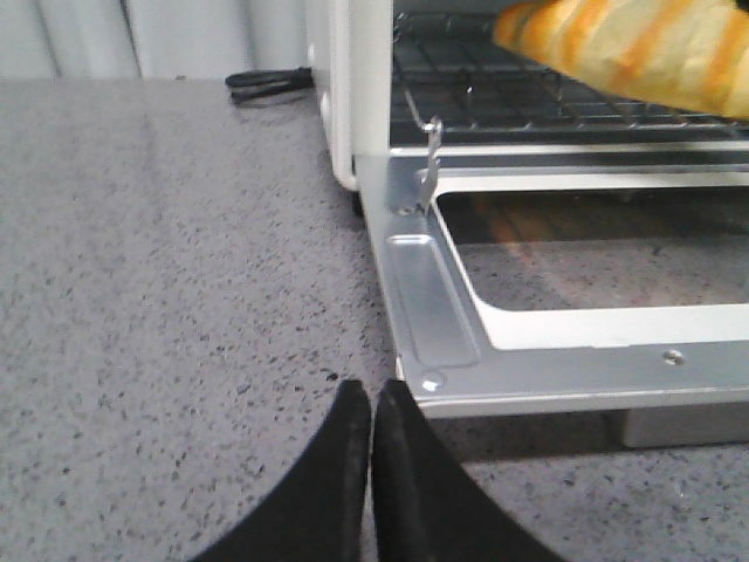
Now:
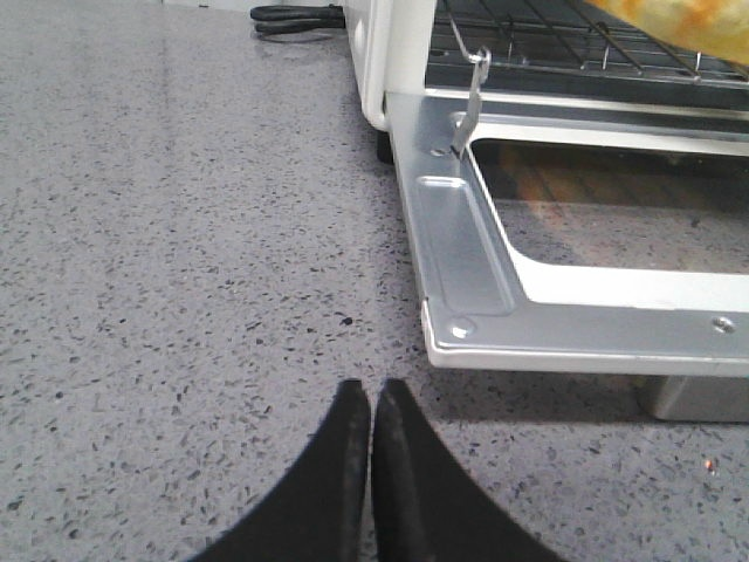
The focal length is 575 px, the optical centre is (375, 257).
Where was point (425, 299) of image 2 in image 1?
[398, 356]
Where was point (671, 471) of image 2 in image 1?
[642, 496]
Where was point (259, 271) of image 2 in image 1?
[247, 335]
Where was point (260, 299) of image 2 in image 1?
[249, 362]
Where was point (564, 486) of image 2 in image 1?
[542, 519]
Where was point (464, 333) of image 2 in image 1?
[434, 386]
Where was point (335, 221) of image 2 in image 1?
[317, 280]
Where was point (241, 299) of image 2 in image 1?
[232, 363]
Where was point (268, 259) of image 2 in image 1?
[256, 322]
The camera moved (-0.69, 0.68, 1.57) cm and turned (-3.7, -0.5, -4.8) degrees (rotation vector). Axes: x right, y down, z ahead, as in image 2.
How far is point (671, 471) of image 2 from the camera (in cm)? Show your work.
Same point in image 1: (642, 496)
Lens distortion: small
Corrected for the turn = (642, 496) rotated by (3.7, 0.5, 4.8) degrees = (622, 475)
Disparity in x = 622 - 671 = -49 px
Pixels from centre = 622 - 375 = 247 px
Depth = (focal length * move right - pixels from centre * move ahead) / disparity = (575 * (-0.69) - 247 * 1.57) / (-49) = (-396.75 - 387.79) / (-49) = -784.54 / (-49) = 16.0 cm
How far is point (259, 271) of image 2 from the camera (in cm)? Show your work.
Same point in image 1: (247, 335)
Lens distortion: small
Corrected for the turn = (247, 335) rotated by (3.7, 0.5, 4.8) degrees = (249, 287)
Disparity in y = 287 - 271 = 16 px
Pixels from centre = 287 - 257 = 30 px
Depth = (focal length * move down - pixels from centre * move ahead) / disparity = (575 * 0.68 - 30 * 1.57) / 16 = (391 - 47.1) / 16 = 343.9 / 16 = 21.5 cm
